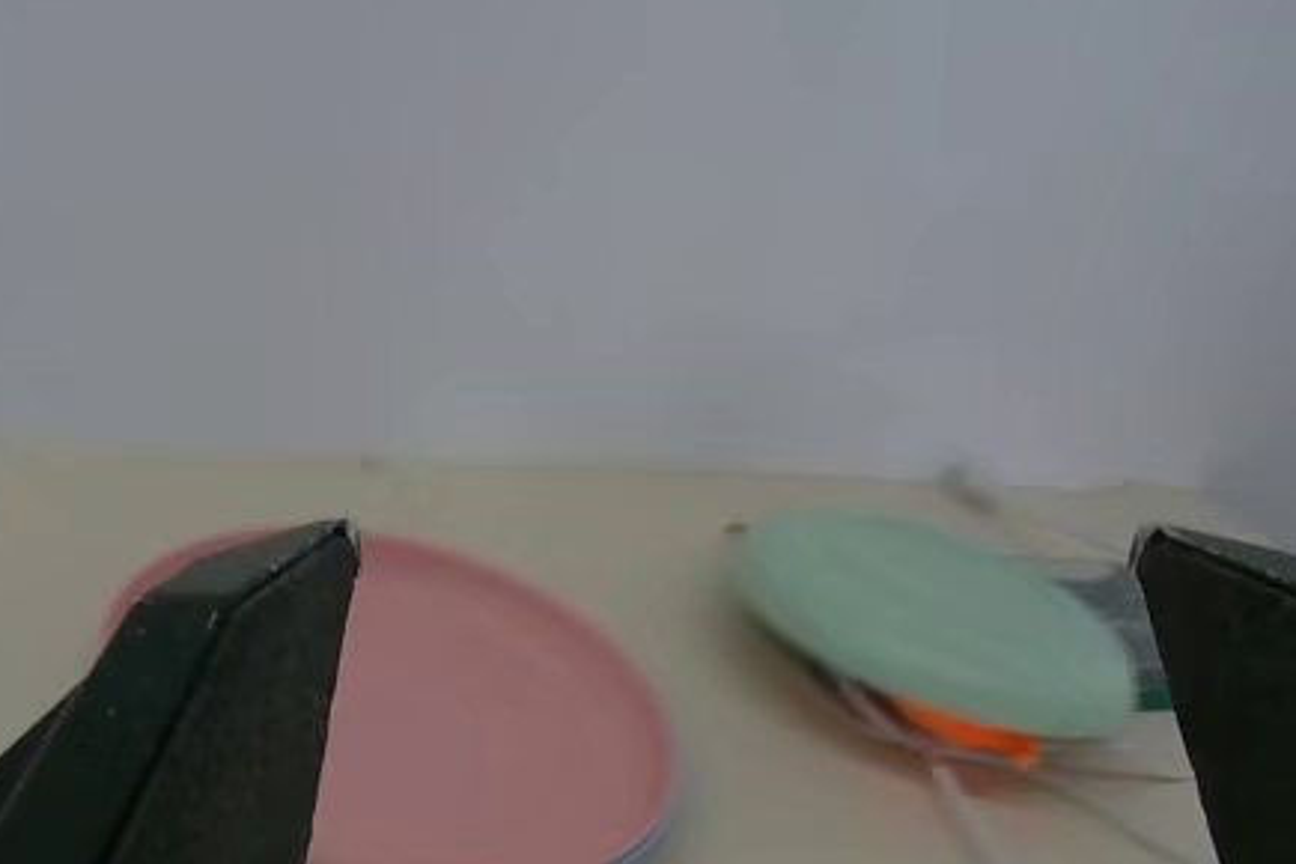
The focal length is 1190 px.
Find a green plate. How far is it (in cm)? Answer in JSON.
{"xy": [820, 591], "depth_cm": 49.8}
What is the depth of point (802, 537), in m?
0.53
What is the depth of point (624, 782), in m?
0.40
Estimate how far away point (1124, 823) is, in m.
0.49
